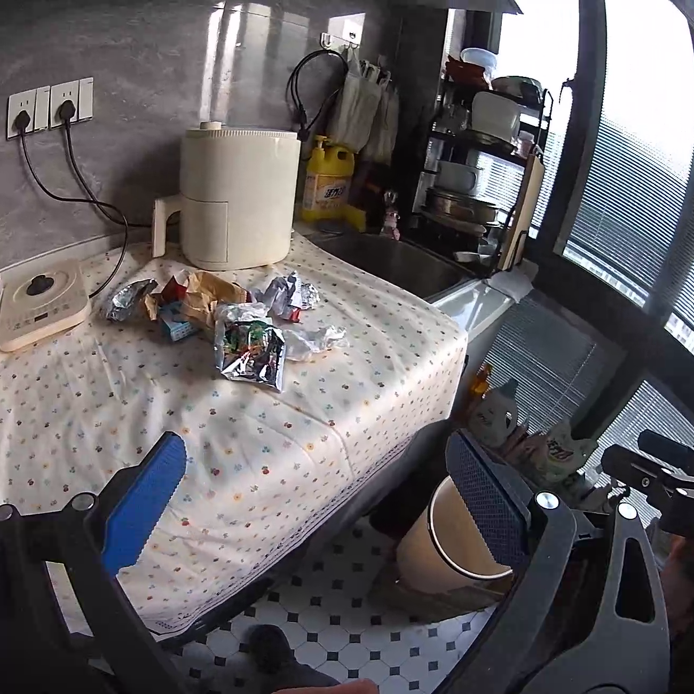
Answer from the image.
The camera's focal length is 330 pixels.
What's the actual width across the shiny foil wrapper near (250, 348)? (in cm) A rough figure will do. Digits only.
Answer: 8
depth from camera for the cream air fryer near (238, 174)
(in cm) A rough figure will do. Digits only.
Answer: 47
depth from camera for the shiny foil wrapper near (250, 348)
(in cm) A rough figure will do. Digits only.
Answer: 36
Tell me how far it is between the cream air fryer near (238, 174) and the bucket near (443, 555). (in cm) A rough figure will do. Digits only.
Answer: 70
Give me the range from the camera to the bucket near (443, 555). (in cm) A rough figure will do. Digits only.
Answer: 43
